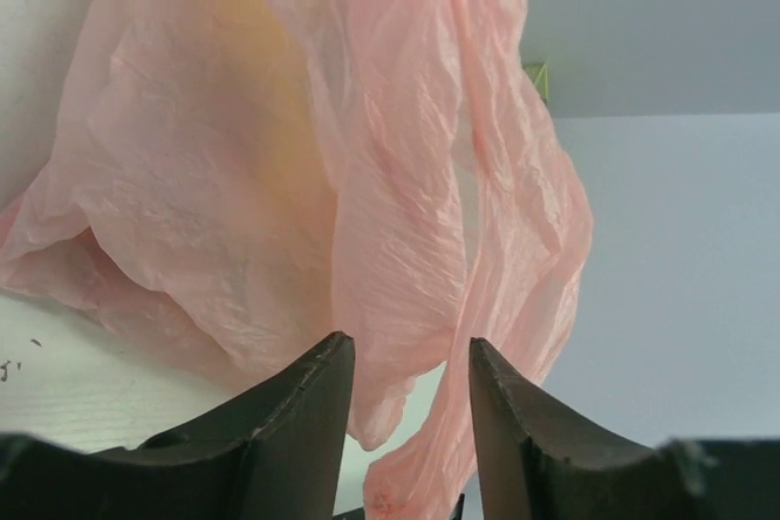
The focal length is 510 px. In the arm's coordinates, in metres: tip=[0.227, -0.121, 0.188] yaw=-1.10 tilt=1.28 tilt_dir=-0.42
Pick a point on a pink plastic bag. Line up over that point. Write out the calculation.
Pink plastic bag: pixel (265, 240)
Spot straight below the gripper: (33, 291)
Error right in the picture ≈ 0.040 m
Error up in the picture ≈ 0.020 m
Picture right, in the arm's axes = (cos(yaw), sin(yaw)) = (cos(-1.10), sin(-1.10)) = (0.454, -0.891)
Picture up, in the arm's axes = (-sin(yaw), cos(yaw)) = (0.891, 0.454)
Move = error right × picture right + error up × picture up = 0.040 × (0.454, -0.891) + 0.020 × (0.891, 0.454) = (0.036, -0.027) m
New position = tip + move = (0.227, -0.121) + (0.036, -0.027) = (0.263, -0.148) m
Distance to move = √(0.036² + (-0.027)²) = 0.045 m
Lined up before moving (within 0.02 m)? 0.045 ≥ 0.02, so no
